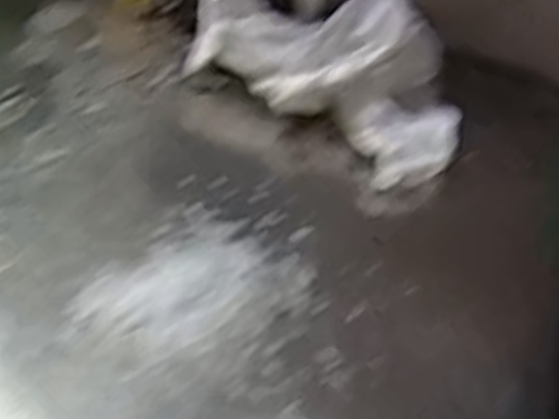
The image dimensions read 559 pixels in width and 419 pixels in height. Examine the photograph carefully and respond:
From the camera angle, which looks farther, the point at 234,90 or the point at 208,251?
the point at 234,90

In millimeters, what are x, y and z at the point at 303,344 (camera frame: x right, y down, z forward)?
(7, 44, 322)

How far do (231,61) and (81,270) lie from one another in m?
0.111

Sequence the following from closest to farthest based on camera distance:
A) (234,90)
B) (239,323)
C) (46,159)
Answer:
(239,323) < (46,159) < (234,90)

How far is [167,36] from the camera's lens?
413mm

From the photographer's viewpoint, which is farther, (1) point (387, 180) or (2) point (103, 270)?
(1) point (387, 180)

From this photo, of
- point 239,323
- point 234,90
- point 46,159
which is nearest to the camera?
point 239,323

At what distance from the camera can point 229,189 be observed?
0.363 meters

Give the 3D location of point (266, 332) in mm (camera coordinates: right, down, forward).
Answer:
(-5, 40, 323)

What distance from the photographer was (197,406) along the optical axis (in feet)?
0.979

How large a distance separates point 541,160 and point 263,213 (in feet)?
0.409

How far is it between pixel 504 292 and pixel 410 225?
1.59 inches

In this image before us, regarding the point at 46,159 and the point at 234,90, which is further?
the point at 234,90

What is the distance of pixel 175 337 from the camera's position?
0.312m

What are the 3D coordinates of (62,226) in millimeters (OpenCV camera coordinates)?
(-76, 6, 336)

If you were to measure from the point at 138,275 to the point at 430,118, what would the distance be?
0.137m

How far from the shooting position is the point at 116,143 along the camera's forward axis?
366 millimetres

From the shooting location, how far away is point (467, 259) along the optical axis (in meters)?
0.365

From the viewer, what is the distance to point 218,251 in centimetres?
34.0

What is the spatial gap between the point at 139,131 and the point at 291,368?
0.115 meters

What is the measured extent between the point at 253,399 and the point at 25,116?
14.4 centimetres

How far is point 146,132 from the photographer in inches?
14.71

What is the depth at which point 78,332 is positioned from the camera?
309mm
